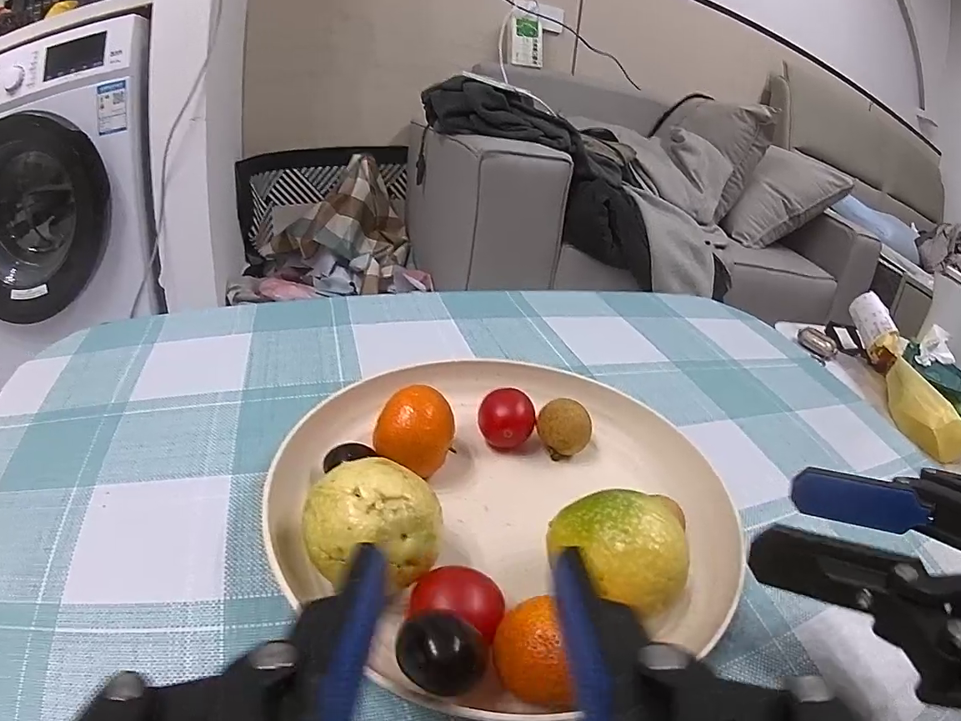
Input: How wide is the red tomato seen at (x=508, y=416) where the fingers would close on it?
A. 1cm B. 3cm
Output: B. 3cm
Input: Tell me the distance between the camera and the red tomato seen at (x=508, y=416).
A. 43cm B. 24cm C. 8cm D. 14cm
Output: B. 24cm
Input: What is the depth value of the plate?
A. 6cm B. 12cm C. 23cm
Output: C. 23cm
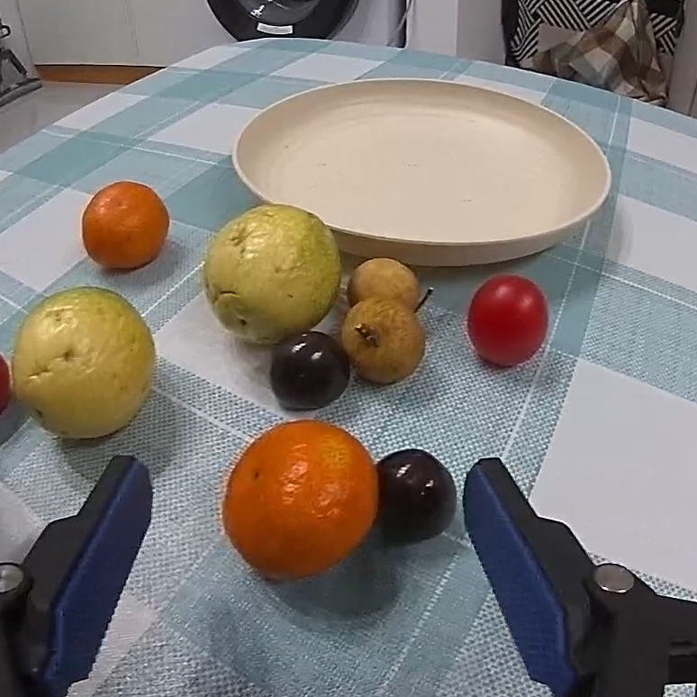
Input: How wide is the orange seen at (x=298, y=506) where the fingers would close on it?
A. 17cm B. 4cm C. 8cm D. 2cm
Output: B. 4cm
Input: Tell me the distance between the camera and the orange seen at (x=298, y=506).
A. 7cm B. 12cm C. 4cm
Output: B. 12cm
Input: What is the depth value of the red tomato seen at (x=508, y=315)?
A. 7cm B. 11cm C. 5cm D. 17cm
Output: D. 17cm
